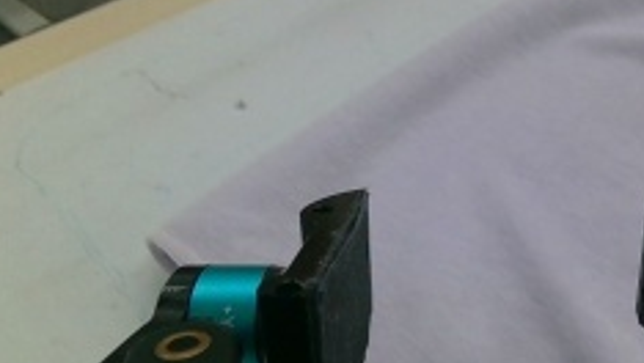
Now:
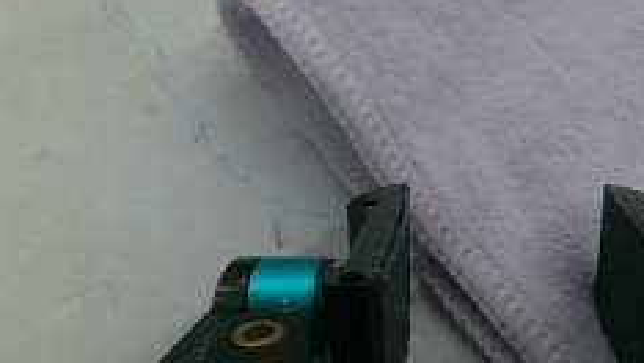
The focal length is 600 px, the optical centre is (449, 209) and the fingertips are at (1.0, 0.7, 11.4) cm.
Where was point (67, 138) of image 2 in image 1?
[68, 330]
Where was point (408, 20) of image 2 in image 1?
[253, 241]
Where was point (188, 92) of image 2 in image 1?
[136, 294]
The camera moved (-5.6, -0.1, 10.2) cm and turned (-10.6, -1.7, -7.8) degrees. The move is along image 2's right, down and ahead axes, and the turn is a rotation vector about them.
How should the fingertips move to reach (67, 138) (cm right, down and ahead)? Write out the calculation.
Match in image 1: (68, 330)
Lens distortion: small
Without the rotation = (68, 330) rotated by (10.6, 1.7, 7.8) degrees = (92, 167)
Disparity in y = 167 - 138 = 29 px
Pixels from centre = 167 - 209 = -42 px
Depth = (focal length * move down - pixels from centre * move ahead) / disparity = (600 * (-0.1) - (-42) * 10.2) / 29 = (-60 - (-428.4)) / 29 = 368.4 / 29 = 12.7 cm
Right of the camera = (x - centre x) * depth / focal length = (67 - 449) * 12.7 / 600 = -8.1 cm
Down from the camera = (y - centre y) * depth / focal length = (138 - 209) * 12.7 / 600 = -1.5 cm
Offset = (right, down, depth) - fingertips = (-8.1, -1.5, 12.7) - (1.0, 0.7, 11.4) = (-9.1, -2.2, 1.3) cm
Between the fingers? no
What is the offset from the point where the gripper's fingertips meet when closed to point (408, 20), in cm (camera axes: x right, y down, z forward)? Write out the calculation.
Match in image 1: (253, 241)
Lens distortion: small
Without the rotation = (253, 241) rotated by (10.6, 1.7, 7.8) degrees = (275, 104)
Disparity in x = 275 - 408 = -133 px
Pixels from centre = 275 - 449 = -174 px
Depth = (focal length * move right - pixels from centre * move ahead) / disparity = (600 * (-5.6) - (-174) * 10.2) / (-133) = (-3360 - (-1774.8)) / (-133) = -1585.2 / (-133) = 11.9 cm
Right of the camera = (x - centre x) * depth / focal length = (408 - 449) * 11.9 / 600 = -0.8 cm
Down from the camera = (y - centre y) * depth / focal length = (20 - 209) * 11.9 / 600 = -3.7 cm
Offset = (right, down, depth) - fingertips = (-0.8, -3.7, 11.9) - (1.0, 0.7, 11.4) = (-1.8, -4.4, 0.5) cm
Between the fingers? no
